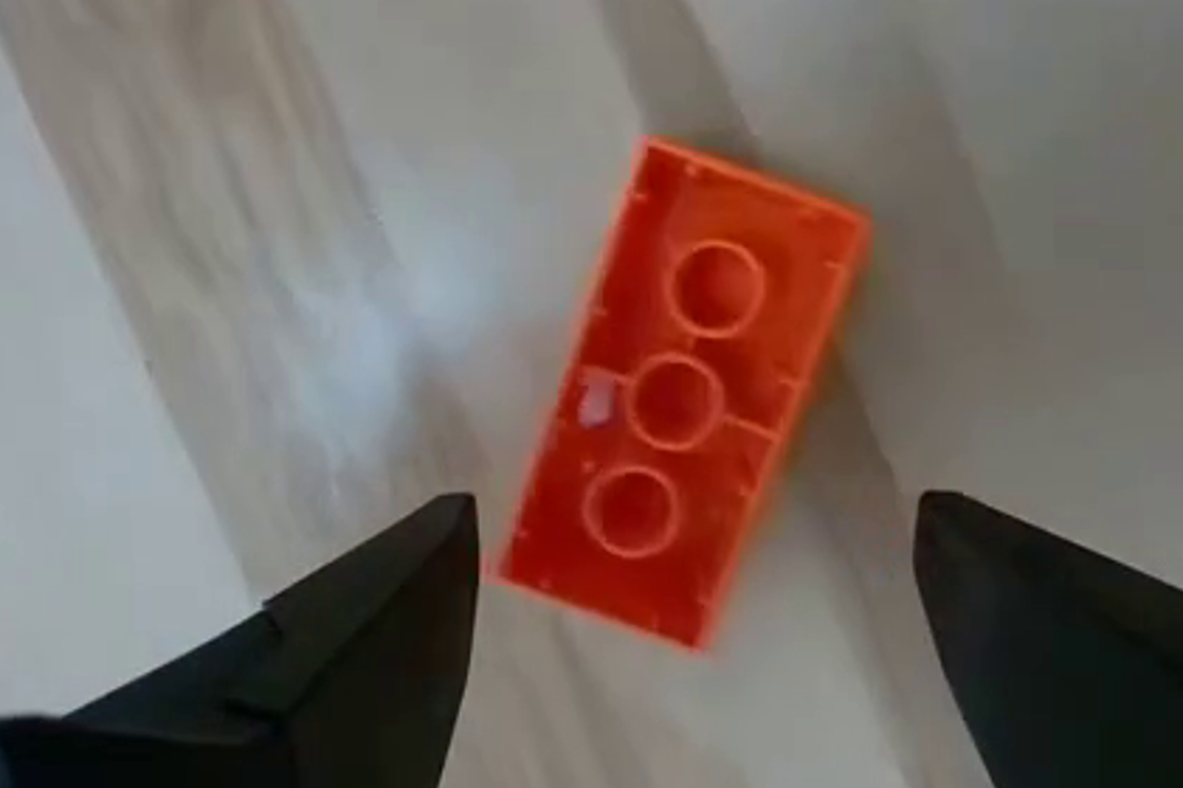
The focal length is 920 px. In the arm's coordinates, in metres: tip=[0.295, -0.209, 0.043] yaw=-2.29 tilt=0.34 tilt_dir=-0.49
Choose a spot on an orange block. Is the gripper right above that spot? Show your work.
Orange block: at (683, 386)
Where the gripper would land: (694, 520)
Offset right in the picture: about -0.002 m
Offset up in the picture: about 0.019 m
Picture right, in the arm's axes = (cos(yaw), sin(yaw)) = (cos(-2.29), sin(-2.29)) = (-0.659, -0.752)
Picture up, in the arm's axes = (-sin(yaw), cos(yaw)) = (0.752, -0.659)
Move = offset right * picture right + offset up * picture up = -0.002 * (-0.659, -0.752) + 0.019 * (0.752, -0.659) = (0.016, -0.011) m
New position = tip + move = (0.295, -0.209) + (0.016, -0.011) = (0.311, -0.220) m
Distance to move = sqrt(0.016^2 + (-0.011)^2) = 0.019 m
Lined up (within 0.02 m)? 0.019 < 0.02, so yes
